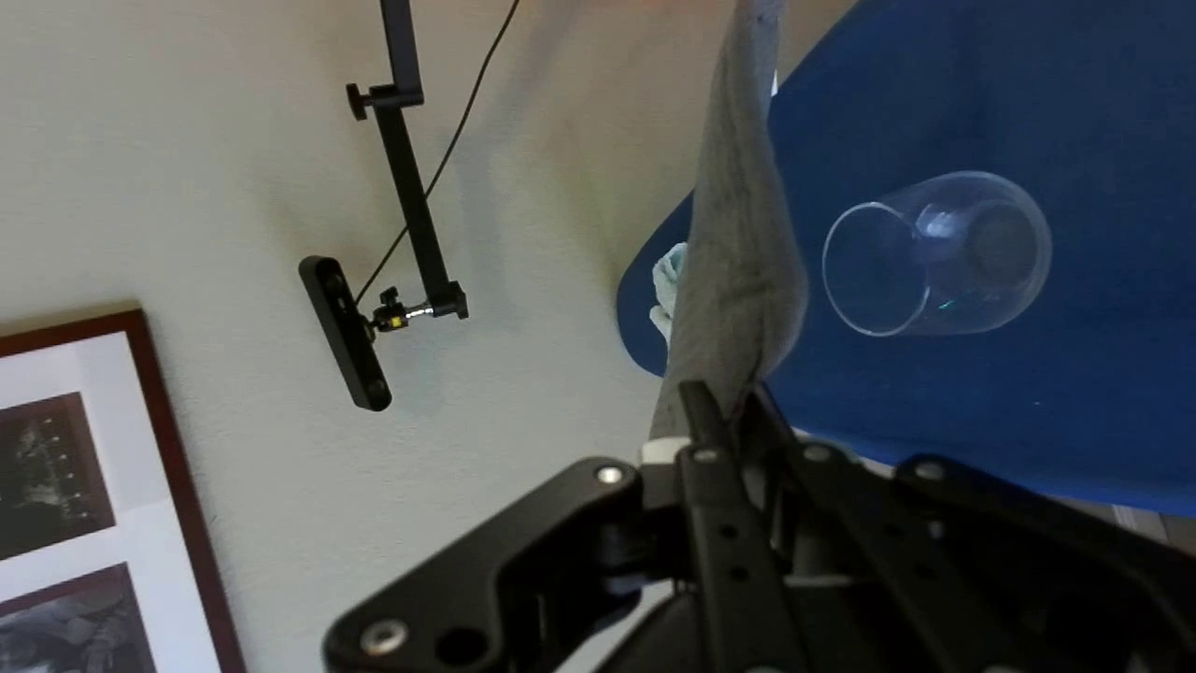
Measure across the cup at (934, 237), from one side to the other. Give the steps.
Physical size ≈ 8.7 cm
Opposite edges: (930, 180), (943, 333)
Apparent size = √((943 - 930)² + (333 - 180)²) = 154 px
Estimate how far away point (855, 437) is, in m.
0.57
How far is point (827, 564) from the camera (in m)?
0.11
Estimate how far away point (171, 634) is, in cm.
70.9
